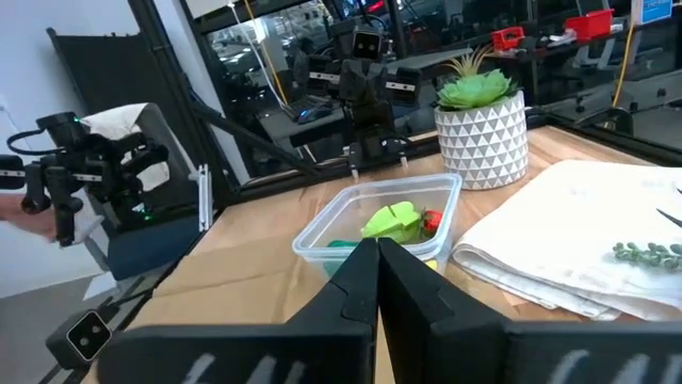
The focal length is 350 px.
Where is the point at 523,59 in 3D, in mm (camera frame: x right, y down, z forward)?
(1194, -908, 2327)

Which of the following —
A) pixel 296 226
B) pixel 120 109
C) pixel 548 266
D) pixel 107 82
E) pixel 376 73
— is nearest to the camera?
pixel 548 266

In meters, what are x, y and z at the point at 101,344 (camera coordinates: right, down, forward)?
(-0.287, 0.176, 0.398)

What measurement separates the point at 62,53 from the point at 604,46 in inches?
188.60

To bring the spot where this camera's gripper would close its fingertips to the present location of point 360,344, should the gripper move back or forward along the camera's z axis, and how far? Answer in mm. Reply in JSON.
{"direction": "back", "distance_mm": 73}

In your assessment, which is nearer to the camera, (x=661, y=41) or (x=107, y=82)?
(x=107, y=82)

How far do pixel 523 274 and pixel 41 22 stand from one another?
370.3 cm

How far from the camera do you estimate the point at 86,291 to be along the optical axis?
106.00 inches

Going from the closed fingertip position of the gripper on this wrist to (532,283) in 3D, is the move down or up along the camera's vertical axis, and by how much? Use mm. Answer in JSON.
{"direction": "down", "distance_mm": 64}

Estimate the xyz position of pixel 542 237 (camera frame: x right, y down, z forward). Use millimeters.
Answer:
(200, 45, 352)

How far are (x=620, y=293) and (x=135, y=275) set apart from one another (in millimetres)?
1742

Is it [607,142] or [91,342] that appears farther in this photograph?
[607,142]

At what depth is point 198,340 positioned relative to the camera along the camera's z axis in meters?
0.035

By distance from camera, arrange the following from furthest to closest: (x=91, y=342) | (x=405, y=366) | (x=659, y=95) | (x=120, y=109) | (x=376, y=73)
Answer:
(x=659, y=95) → (x=120, y=109) → (x=376, y=73) → (x=91, y=342) → (x=405, y=366)

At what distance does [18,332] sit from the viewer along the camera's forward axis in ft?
7.846

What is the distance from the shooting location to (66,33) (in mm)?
2801

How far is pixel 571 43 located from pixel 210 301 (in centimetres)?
262.0

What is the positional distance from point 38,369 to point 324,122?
221.1 cm

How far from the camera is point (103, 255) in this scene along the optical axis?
1.645m

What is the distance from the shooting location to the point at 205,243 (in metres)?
0.630

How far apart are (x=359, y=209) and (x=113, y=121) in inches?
68.81

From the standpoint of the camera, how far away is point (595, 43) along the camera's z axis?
2199mm

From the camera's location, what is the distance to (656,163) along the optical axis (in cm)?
46.0

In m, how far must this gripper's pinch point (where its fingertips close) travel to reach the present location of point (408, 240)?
0.336

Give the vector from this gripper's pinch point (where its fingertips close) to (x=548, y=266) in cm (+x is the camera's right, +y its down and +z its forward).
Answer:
(17.3, 4.8, 20.6)

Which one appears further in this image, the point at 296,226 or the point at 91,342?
the point at 296,226

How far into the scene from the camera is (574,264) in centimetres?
30.7
